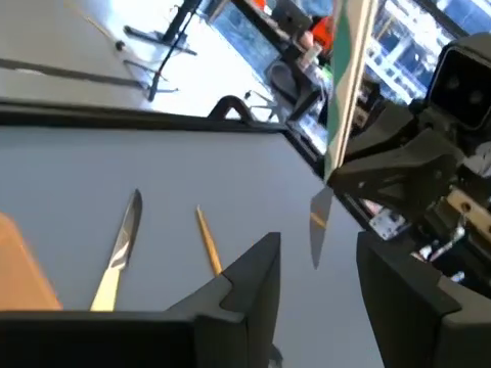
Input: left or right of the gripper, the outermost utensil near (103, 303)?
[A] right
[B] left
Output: B
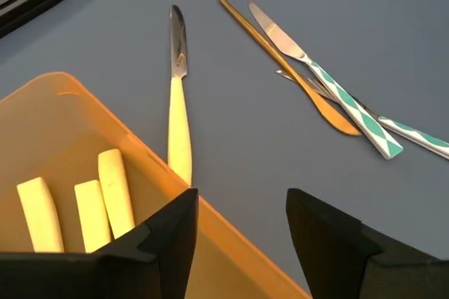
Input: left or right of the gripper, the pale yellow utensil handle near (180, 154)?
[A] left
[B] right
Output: A
